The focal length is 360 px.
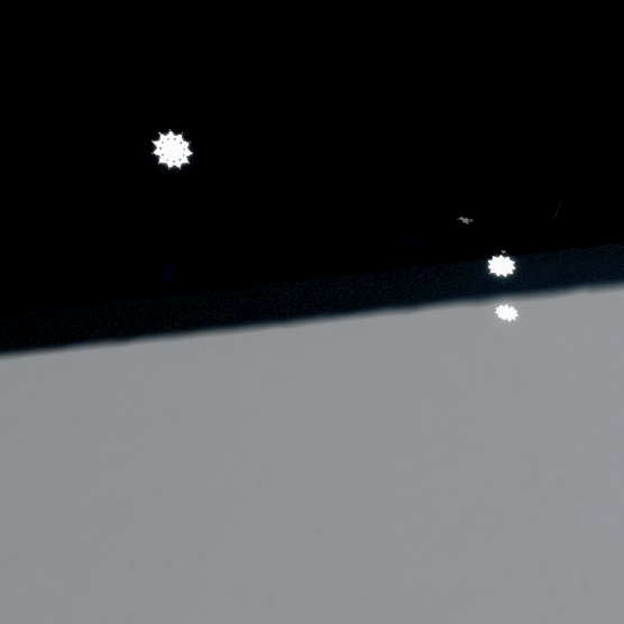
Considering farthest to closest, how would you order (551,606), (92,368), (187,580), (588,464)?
(92,368) > (588,464) > (187,580) > (551,606)

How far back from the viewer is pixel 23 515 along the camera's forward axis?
2354 mm

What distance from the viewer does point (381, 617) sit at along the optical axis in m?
1.76

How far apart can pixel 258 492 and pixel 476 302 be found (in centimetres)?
232

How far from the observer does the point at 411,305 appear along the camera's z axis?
316 centimetres

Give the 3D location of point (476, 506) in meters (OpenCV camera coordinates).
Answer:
(0.97, 1.15, 2.04)

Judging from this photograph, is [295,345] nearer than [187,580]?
No

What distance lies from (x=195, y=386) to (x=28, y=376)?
1.54m

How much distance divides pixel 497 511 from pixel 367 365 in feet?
4.12

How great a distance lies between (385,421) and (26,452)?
2.63m

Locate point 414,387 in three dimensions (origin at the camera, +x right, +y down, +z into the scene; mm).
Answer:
(769, 570, 2625)

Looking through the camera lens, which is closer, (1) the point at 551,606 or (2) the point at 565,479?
(1) the point at 551,606

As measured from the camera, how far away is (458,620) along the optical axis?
1.72 metres

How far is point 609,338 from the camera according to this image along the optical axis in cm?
268

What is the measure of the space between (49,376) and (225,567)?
7.35 feet

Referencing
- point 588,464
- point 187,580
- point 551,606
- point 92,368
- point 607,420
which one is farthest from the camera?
point 92,368

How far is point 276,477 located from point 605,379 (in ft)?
7.89

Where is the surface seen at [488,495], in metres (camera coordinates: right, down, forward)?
(1.06, 1.10, 2.07)

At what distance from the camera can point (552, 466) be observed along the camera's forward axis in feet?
7.02

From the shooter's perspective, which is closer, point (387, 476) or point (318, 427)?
point (387, 476)

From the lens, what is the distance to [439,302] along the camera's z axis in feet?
10.3

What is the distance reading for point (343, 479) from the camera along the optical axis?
2.25m

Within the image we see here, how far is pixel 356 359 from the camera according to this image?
2.85 meters
